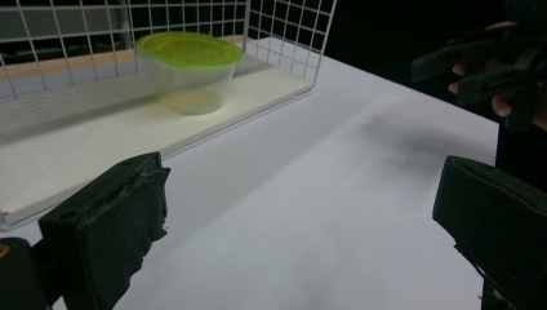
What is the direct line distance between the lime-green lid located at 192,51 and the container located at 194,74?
5.9 centimetres
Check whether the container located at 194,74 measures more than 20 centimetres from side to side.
No
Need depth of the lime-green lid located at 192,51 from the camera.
31.1 centimetres
